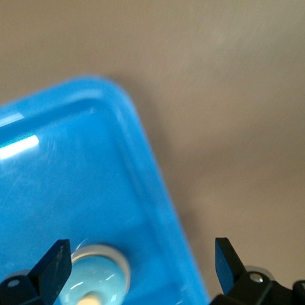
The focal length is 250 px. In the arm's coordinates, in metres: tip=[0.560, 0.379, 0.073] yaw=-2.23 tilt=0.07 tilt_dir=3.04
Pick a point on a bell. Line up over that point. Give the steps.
Bell: at (97, 277)
Going straight down, the gripper lands at: (143, 202)
Error right in the image ≈ -0.042 m
Error up in the image ≈ -0.058 m
Image right, in the arm's axes = (cos(yaw), sin(yaw)) = (cos(-2.23), sin(-2.23)) = (-0.612, -0.790)
Image up, in the arm's axes = (-sin(yaw), cos(yaw)) = (0.790, -0.612)
Move = error right × image right + error up × image up = -0.042 × (-0.612, -0.790) + (-0.058) × (0.790, -0.612) = (-0.020, 0.069) m
Goal = tip + move = (0.560, 0.379) + (-0.020, 0.069) = (0.540, 0.448) m
Length of the move = √((-0.020)² + 0.069²) = 0.072 m
Lined up before the move (within 0.02 m)? 0.072 ≥ 0.02, so no
